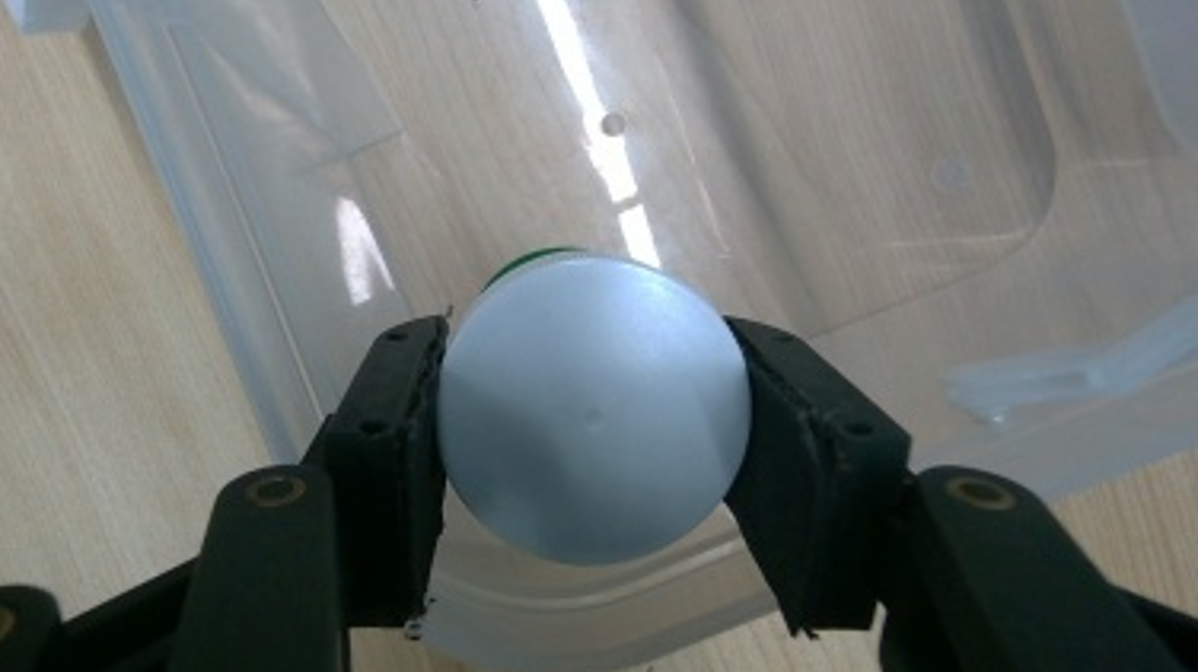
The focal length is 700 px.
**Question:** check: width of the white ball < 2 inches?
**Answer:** yes

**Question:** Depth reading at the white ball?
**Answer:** 3.3 inches

